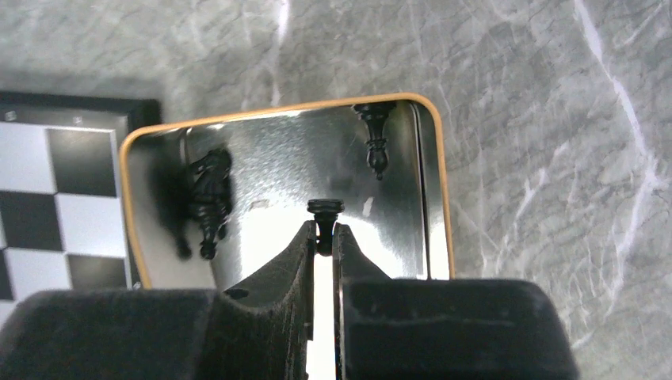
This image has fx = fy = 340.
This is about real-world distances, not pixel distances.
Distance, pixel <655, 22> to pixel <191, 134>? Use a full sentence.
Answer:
Measured point to point, pixel <655, 22> and pixel <191, 134> are 21 centimeters apart.
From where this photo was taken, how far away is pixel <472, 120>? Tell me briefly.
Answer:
By my estimate, pixel <472, 120> is 16 centimeters from the camera.
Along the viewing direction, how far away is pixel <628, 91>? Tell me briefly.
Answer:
The distance from the camera to pixel <628, 91> is 15 centimeters.
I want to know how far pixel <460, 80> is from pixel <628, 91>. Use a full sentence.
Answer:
The real-world distance between pixel <460, 80> and pixel <628, 91> is approximately 8 centimeters.
